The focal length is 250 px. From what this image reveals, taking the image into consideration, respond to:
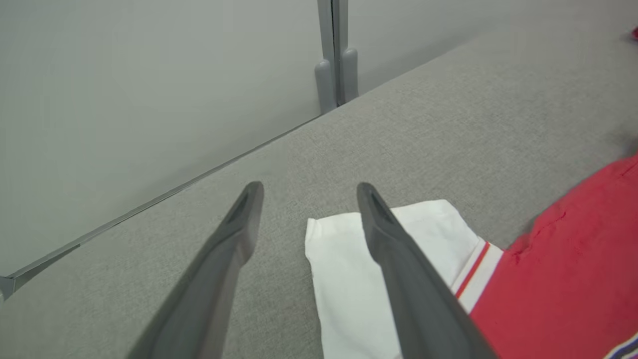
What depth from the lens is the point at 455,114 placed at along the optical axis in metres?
0.28

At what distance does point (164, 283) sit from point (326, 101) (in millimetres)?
548

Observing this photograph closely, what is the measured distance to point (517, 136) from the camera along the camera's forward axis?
0.24 metres

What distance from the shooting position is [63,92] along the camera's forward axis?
369mm

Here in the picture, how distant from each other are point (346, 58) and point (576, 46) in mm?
408

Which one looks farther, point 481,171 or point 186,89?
point 186,89

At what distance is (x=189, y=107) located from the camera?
0.49 metres

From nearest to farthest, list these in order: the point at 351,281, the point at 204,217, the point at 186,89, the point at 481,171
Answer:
the point at 351,281, the point at 481,171, the point at 204,217, the point at 186,89

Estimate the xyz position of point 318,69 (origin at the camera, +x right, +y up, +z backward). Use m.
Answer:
(-0.002, 0.235, -0.568)

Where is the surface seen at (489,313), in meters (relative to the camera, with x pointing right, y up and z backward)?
(0.121, -0.103, -0.168)

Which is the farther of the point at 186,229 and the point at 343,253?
the point at 186,229

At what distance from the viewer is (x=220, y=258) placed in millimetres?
69

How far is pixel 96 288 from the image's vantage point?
0.24 metres

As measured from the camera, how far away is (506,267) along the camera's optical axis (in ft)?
0.59

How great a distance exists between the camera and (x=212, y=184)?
293mm

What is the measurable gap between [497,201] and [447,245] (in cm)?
6.6

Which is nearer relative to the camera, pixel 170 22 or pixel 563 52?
pixel 563 52

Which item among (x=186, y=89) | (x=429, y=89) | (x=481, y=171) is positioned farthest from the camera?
(x=186, y=89)

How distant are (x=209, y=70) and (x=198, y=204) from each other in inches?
11.66

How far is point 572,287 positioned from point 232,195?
310mm

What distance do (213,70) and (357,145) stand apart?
0.34m

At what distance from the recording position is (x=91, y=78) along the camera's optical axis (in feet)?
1.23

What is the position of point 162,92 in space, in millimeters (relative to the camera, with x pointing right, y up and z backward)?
(-291, 142, -443)
